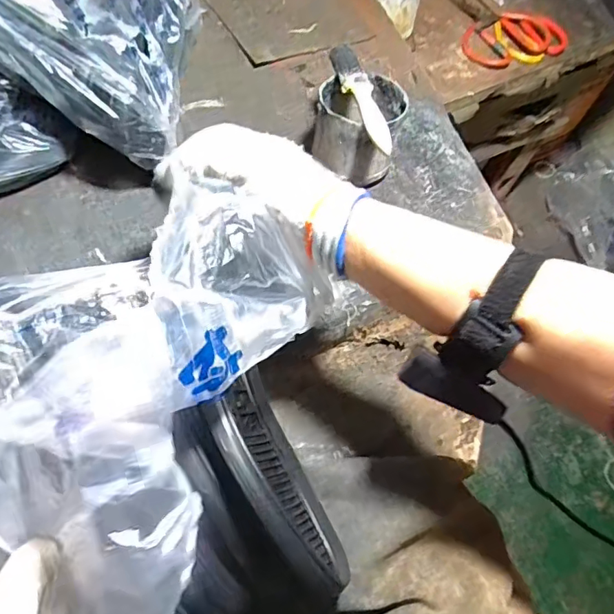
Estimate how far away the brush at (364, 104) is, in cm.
50.0
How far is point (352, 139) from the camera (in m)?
0.498
